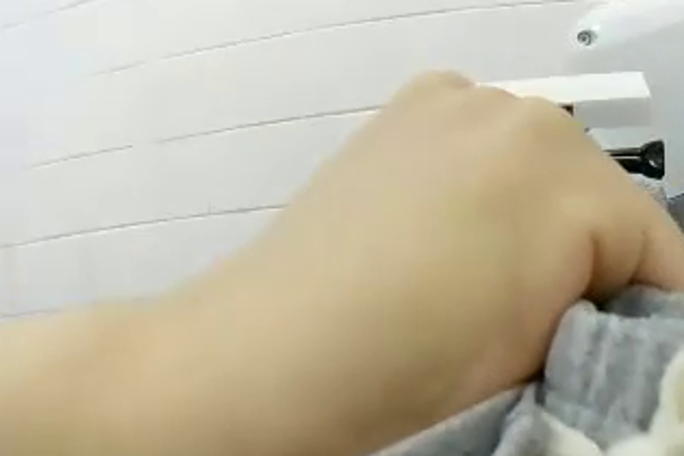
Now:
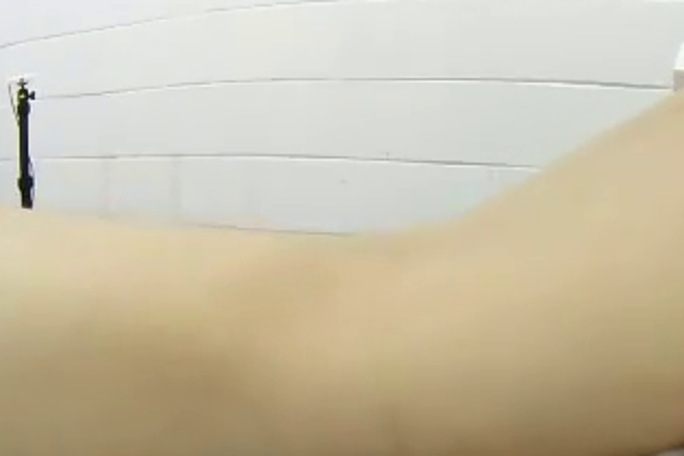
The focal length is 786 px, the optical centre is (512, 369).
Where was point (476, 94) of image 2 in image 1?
[288, 135]
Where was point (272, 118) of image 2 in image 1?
[94, 192]
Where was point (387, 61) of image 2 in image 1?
[197, 117]
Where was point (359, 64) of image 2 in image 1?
[170, 124]
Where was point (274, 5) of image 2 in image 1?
[80, 79]
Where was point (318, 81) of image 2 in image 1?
[133, 148]
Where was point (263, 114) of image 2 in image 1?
[85, 189]
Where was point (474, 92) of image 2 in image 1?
[285, 133]
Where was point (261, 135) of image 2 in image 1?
[86, 211]
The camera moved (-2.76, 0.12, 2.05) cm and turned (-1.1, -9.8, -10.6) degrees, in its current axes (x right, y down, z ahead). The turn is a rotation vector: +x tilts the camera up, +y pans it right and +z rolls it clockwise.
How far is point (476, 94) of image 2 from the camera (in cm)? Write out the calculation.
In image 1: (288, 135)
Lens distortion: too large to triangulate
Depth by eye ≈ 173.2 cm
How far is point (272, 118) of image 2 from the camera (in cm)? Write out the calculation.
In image 1: (94, 192)
Lens distortion: too large to triangulate
Depth by eye ≈ 186.9 cm
